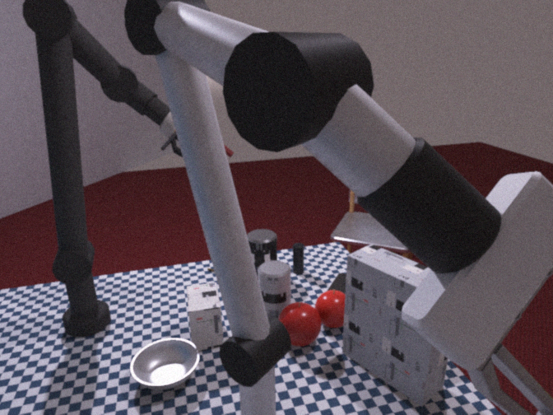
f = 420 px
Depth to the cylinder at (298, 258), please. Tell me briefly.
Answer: Somewhere near 103.4cm.
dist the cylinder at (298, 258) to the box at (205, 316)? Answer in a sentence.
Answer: The distance is about 32.9cm.
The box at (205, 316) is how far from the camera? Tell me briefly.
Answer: Roughly 77.2cm.
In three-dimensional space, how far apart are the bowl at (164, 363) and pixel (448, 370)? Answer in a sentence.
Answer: They're about 50.8cm apart.
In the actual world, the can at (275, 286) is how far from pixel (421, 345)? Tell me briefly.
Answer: Close to 29.6cm.
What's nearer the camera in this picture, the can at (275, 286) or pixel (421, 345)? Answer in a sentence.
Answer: Pixel (421, 345) is nearer the lens.
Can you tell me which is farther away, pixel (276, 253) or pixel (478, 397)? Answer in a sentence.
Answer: Pixel (276, 253) is further away.
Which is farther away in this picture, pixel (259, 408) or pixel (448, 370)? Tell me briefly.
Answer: Farther: pixel (448, 370)
